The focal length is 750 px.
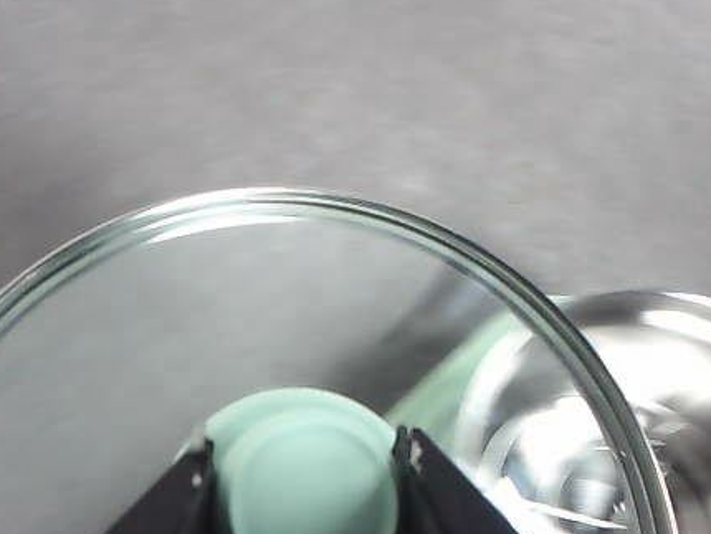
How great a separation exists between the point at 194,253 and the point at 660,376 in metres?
0.246

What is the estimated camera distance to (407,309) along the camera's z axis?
1.374 ft

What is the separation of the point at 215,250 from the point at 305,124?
10.5 centimetres

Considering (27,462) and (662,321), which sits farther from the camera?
(27,462)

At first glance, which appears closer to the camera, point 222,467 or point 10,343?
point 222,467

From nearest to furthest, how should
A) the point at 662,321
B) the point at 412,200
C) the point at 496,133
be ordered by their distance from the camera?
the point at 662,321 → the point at 412,200 → the point at 496,133

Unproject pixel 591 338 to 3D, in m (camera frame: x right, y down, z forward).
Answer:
(0.089, 0.027, 0.291)

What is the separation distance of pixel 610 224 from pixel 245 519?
1.335 feet

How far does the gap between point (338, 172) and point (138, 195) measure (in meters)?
0.120

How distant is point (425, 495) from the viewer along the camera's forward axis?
0.322 feet

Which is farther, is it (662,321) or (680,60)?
(680,60)

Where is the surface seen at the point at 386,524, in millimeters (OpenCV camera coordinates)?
(4, 36, 106)

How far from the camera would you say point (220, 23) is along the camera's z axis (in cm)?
49.9

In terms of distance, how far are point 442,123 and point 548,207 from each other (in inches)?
3.35

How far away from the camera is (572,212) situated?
0.468 m

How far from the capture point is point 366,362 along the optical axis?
40.6 cm

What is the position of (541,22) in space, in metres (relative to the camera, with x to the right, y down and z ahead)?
(0.128, -0.170, 0.534)

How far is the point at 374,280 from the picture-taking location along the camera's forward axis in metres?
0.425

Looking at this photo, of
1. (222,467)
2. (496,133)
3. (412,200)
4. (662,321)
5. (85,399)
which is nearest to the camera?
(222,467)

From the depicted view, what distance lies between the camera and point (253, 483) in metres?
0.106

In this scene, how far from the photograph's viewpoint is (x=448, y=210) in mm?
458

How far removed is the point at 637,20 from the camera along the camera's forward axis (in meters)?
0.547

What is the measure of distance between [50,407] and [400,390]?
0.182 m
